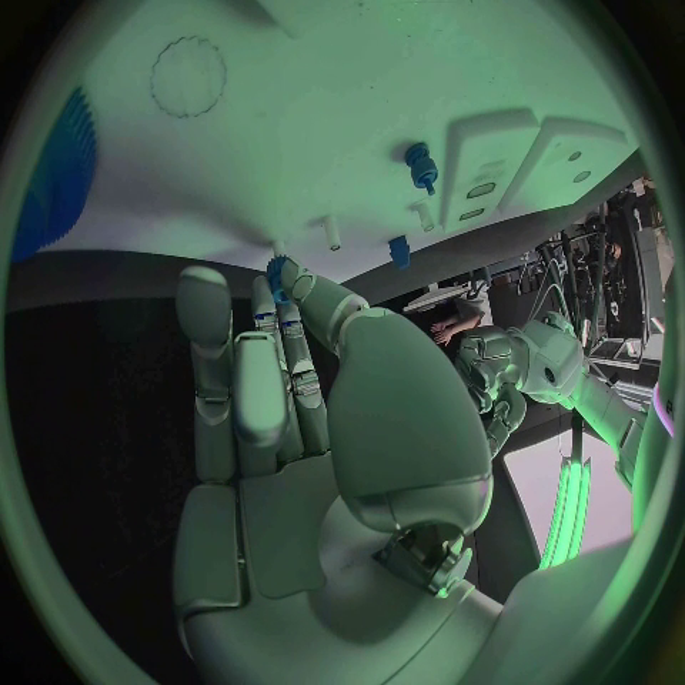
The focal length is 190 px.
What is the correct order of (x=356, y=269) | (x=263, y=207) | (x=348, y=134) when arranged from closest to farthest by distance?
(x=348, y=134)
(x=263, y=207)
(x=356, y=269)

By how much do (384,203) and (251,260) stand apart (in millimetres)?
105

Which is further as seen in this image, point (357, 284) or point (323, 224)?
point (357, 284)

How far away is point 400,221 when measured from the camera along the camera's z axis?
0.482 feet

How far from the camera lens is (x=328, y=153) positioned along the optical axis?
0.070 meters

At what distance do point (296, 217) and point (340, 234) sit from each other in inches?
1.86

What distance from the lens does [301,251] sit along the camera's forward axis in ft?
0.504

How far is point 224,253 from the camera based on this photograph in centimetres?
11.4

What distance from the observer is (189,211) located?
0.069 metres

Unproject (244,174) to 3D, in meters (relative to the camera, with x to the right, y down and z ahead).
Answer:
(-0.040, -0.059, 0.066)

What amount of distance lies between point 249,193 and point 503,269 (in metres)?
1.426

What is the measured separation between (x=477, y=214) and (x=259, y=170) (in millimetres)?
182

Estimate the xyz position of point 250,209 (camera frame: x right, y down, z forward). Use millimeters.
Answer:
(-46, -57, 87)

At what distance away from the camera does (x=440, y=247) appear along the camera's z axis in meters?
0.240

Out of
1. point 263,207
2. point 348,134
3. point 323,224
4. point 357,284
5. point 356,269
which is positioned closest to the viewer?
point 348,134

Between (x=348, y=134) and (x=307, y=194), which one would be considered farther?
(x=307, y=194)

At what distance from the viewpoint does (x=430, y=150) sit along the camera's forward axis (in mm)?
76

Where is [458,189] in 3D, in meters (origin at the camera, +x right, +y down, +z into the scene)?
(0.082, -0.083, 0.098)

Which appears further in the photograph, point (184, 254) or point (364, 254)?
point (364, 254)

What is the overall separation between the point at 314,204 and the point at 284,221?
2.1 cm

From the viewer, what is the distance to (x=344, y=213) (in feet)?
0.393

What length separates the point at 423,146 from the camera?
7.1cm

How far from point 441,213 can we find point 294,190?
0.422 ft
